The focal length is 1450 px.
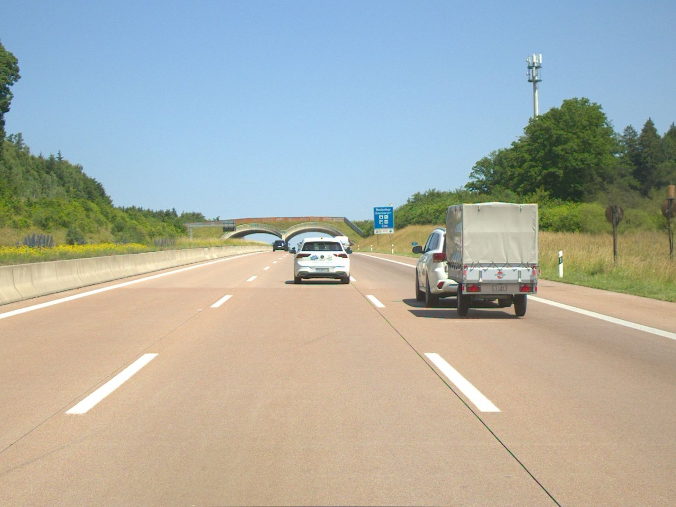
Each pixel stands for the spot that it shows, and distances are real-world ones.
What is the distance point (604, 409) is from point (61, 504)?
19.8 feet

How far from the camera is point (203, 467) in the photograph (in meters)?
9.50

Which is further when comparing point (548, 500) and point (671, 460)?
point (671, 460)

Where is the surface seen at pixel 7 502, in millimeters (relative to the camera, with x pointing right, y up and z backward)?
(-1881, -1412, -8229)

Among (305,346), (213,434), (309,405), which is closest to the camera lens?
(213,434)

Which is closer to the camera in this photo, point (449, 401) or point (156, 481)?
point (156, 481)

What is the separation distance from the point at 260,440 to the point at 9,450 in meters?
1.83

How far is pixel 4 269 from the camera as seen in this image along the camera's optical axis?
1219 inches

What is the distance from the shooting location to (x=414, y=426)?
1150 cm

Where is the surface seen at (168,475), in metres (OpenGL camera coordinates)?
(-1.07, -1.40, -9.16)

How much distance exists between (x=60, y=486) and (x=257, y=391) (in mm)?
5333

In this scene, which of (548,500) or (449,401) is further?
(449,401)

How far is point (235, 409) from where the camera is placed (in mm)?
12625

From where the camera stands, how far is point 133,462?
9726 mm

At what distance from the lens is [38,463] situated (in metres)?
9.71

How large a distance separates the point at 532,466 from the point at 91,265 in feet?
111

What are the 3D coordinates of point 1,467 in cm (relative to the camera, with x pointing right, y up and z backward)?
(-221, -139, -950)

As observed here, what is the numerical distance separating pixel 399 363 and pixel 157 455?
738 centimetres

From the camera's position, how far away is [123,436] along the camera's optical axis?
1097 cm

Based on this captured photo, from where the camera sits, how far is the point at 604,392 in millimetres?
13960

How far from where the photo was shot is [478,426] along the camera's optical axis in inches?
455

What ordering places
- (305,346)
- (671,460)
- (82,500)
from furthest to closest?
(305,346) > (671,460) > (82,500)

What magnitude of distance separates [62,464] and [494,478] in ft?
9.39
